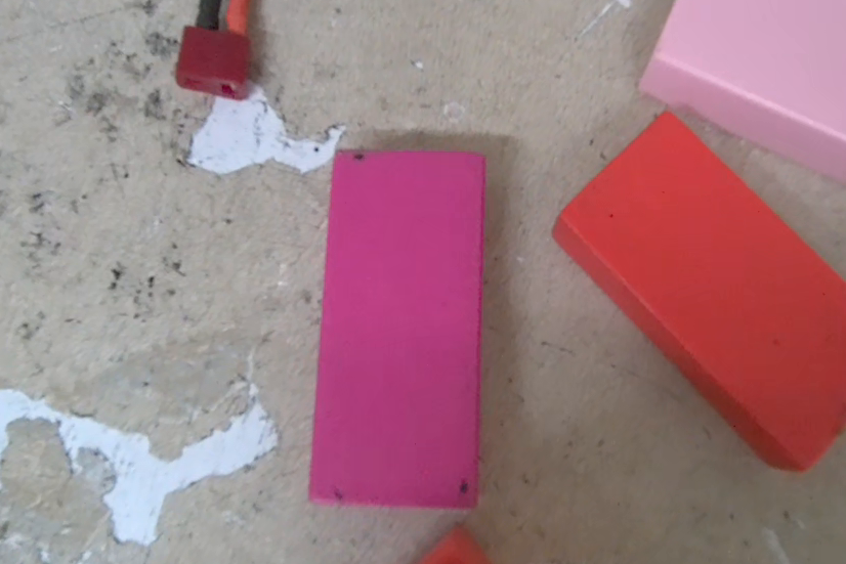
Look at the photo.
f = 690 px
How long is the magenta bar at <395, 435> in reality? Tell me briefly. close to 5.9 centimetres
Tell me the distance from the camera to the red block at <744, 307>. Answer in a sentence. The camera is 12.3 centimetres from the red block at <744, 307>.
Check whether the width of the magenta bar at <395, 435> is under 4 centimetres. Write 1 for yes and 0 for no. 1
